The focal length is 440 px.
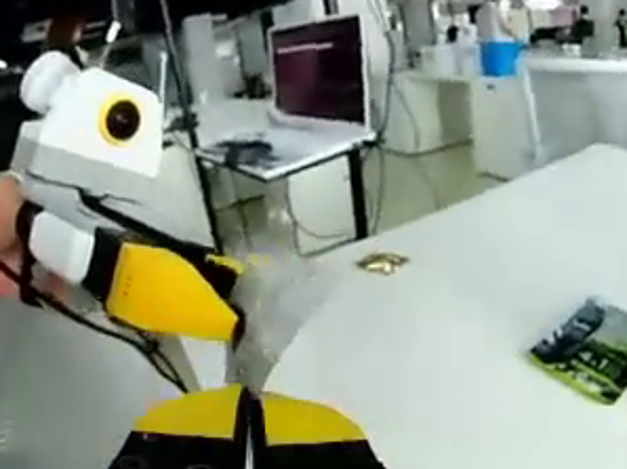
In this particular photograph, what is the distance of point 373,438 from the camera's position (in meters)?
0.350

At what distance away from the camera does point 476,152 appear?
10.130 ft

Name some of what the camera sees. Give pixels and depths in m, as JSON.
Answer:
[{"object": "small gold packet", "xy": [383, 263], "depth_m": 0.644}]

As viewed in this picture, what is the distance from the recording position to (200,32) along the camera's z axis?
16.149ft

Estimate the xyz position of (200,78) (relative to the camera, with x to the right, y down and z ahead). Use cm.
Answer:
(-133.8, -188.5, 503.5)

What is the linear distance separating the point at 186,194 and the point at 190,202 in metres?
0.042

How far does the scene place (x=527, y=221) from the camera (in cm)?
69.8

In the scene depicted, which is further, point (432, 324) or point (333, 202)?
point (333, 202)

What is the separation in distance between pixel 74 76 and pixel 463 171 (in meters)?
3.376

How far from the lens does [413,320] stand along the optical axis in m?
0.502

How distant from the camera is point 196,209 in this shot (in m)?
1.904

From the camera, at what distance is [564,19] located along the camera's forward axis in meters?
4.480

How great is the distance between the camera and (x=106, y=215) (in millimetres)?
208

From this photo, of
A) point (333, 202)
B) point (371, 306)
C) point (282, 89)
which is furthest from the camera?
point (333, 202)

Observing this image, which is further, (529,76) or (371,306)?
(529,76)

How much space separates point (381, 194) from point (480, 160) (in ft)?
2.606

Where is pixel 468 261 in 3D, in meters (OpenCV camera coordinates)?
(0.220, 0.042, 0.607)

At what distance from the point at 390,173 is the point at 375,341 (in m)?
3.153
